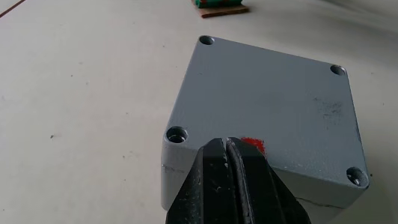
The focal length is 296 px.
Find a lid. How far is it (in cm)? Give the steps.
Position in the image: (272, 99)
Edges: (181, 87), (361, 145)
Apparent size = √((361 − 181)² + (145 − 87)²) = 189 px
Actual size ≈ 7.4 cm
Distance = focal length × actual size ÷ apparent size = 296 × 7.4 ÷ 189 = 11.6 cm
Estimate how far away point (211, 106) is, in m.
0.117
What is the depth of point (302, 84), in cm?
13.3
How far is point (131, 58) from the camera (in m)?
0.214
